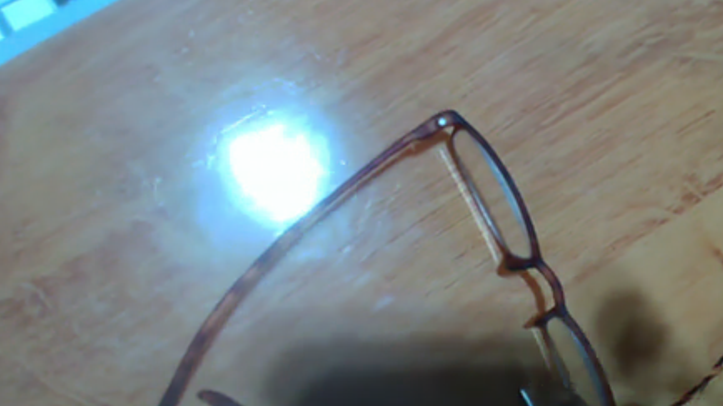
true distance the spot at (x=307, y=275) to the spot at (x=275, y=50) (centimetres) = 7.7
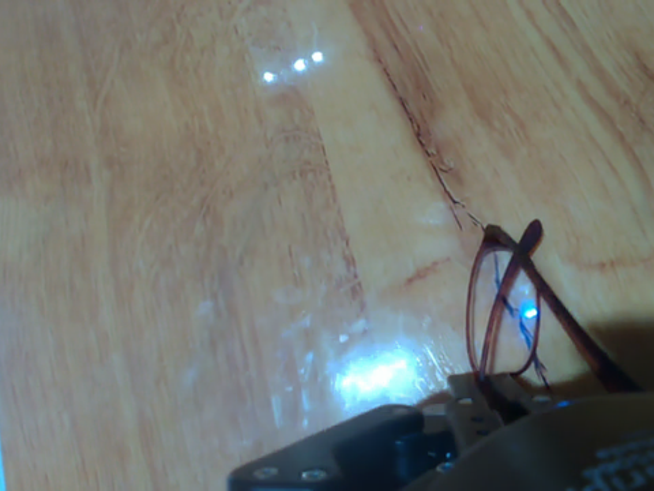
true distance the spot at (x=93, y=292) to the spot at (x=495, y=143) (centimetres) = 18.3
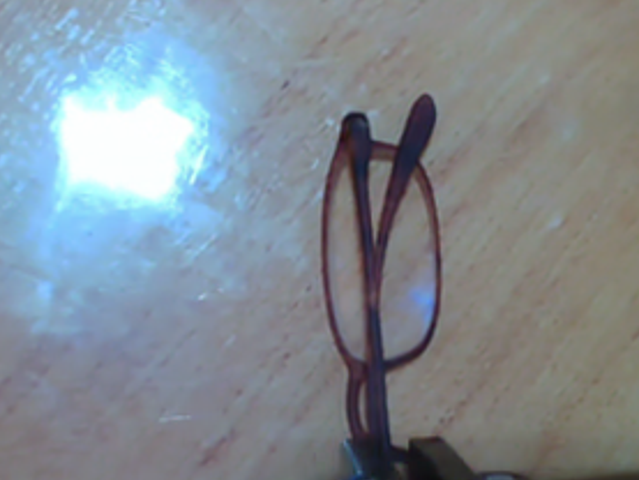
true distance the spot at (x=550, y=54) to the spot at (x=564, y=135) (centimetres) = 1.9
